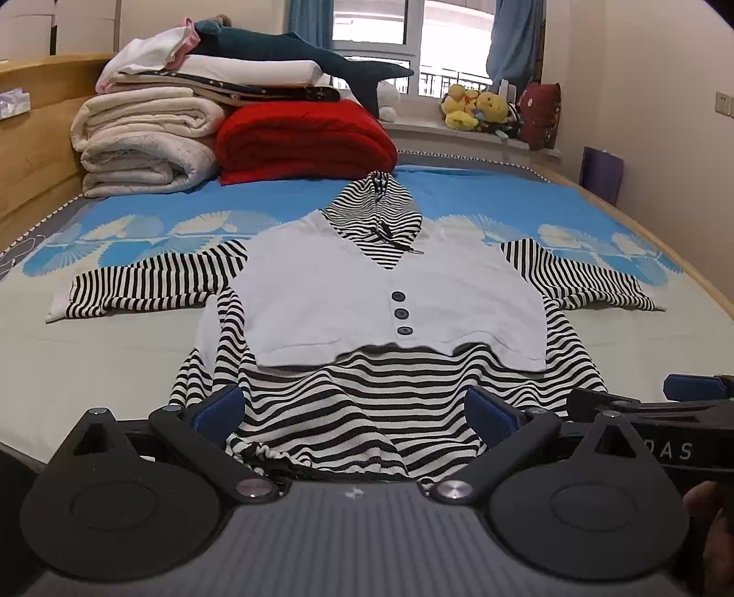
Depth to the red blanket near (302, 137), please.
About 36.6 in.
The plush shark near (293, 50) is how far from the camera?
About 37.3 in.
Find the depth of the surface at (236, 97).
About 36.5 in.
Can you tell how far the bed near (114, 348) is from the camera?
About 14.8 in.
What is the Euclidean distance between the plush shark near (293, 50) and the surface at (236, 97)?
About 11.0 in.
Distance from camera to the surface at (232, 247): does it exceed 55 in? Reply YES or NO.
NO.
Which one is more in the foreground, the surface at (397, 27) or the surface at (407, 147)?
The surface at (407, 147).
